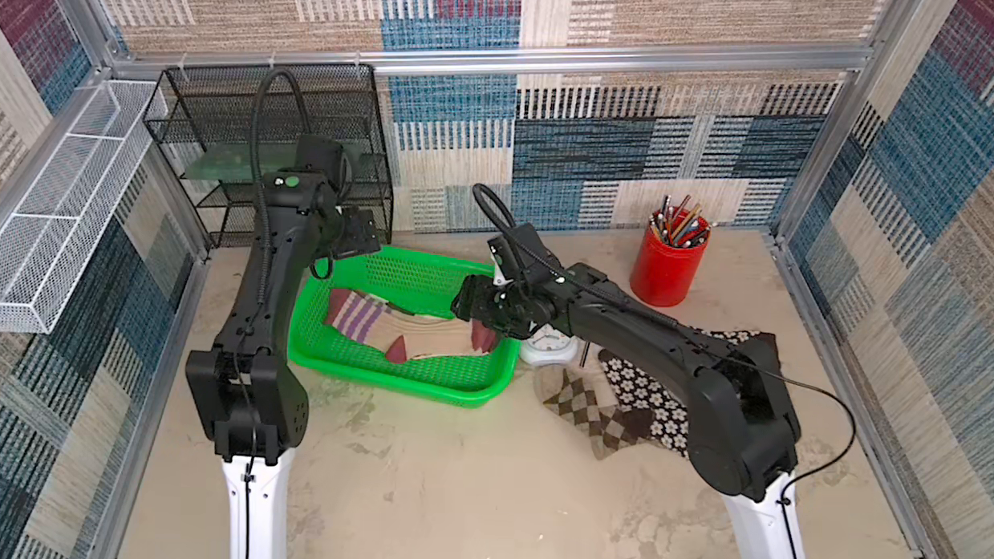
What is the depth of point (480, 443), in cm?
95.1
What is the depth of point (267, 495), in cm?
62.9
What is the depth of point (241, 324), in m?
0.603
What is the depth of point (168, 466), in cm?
93.8
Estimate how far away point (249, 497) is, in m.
0.628
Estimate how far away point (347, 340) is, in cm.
106.7
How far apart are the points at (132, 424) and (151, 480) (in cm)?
13.4
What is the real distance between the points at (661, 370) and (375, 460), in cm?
49.8
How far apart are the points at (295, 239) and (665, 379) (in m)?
0.416
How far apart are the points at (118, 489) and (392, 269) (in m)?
0.561
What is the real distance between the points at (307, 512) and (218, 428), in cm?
32.3
